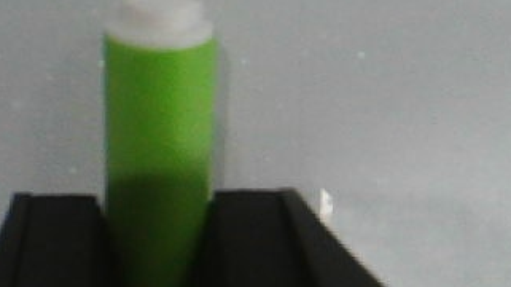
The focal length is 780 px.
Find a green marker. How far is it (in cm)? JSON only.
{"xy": [159, 43], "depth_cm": 9.6}
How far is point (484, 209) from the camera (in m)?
0.125
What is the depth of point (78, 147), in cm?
12.2
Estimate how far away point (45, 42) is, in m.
0.118
